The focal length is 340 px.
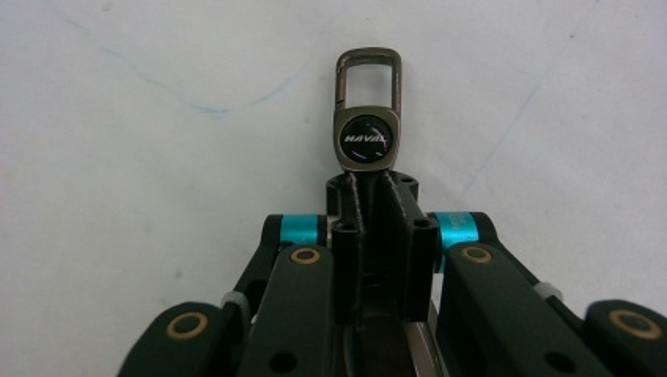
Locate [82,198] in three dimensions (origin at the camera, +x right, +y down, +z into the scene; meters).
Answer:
(-0.095, 0.004, 0.128)

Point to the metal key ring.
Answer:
(365, 118)

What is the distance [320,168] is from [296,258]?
2.19 inches

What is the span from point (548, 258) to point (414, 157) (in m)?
0.06

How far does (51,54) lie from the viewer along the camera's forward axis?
13.1cm

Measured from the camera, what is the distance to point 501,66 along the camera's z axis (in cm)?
12.0

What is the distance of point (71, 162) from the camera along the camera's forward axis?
0.13 m

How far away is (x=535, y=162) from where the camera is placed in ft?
0.39

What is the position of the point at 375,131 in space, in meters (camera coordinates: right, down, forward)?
(0.011, -0.015, 0.092)

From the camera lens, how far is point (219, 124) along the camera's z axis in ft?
0.41

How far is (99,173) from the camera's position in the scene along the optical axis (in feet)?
0.42

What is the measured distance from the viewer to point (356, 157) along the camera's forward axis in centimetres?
9.3

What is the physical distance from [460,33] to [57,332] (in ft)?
0.61

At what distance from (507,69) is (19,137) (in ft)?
0.60

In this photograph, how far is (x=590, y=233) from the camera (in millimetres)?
116
